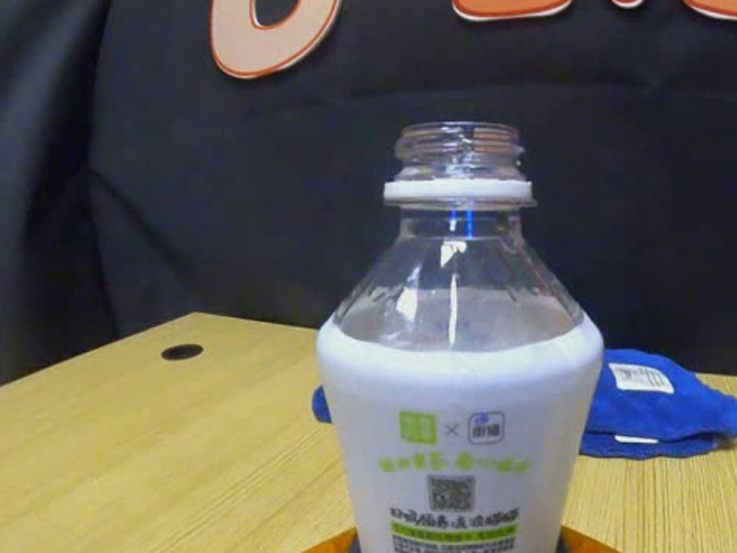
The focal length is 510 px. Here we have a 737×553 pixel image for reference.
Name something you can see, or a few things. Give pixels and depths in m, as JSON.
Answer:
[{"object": "bottle", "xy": [458, 449], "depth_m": 0.080}]

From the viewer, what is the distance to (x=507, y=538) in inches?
3.34

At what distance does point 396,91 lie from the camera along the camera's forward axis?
0.495m

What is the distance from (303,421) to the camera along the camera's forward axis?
401mm

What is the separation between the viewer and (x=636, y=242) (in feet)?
1.312

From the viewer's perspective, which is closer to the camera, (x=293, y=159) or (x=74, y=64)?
(x=293, y=159)

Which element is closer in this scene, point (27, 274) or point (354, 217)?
point (354, 217)

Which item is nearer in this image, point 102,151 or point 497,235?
point 497,235

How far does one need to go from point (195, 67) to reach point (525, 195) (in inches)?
29.35

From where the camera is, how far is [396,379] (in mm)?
81

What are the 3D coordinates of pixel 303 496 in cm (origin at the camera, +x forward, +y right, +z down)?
(29.5, -4.8, 16.0)

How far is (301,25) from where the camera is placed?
0.544m

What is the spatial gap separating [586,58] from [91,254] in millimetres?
909

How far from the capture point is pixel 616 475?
285mm

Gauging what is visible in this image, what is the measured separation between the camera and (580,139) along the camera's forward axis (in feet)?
1.316

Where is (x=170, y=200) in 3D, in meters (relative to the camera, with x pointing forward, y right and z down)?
(0.767, -0.326, -0.145)

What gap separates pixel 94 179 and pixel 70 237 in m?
0.165

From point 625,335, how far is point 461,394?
1.396ft
